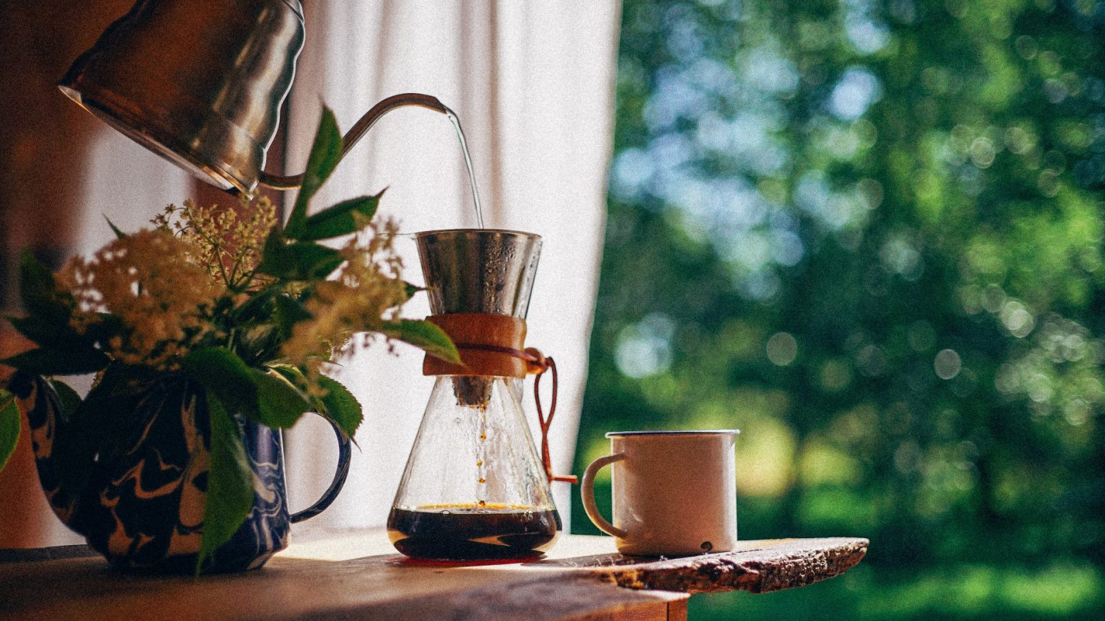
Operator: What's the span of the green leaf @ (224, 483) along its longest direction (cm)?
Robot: That's around 9.8cm.
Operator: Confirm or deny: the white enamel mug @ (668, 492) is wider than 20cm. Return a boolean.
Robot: False
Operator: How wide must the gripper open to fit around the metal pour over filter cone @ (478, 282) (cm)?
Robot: 7.0cm wide.
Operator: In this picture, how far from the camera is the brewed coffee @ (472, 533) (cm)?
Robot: It's roughly 78.8cm from the lens.
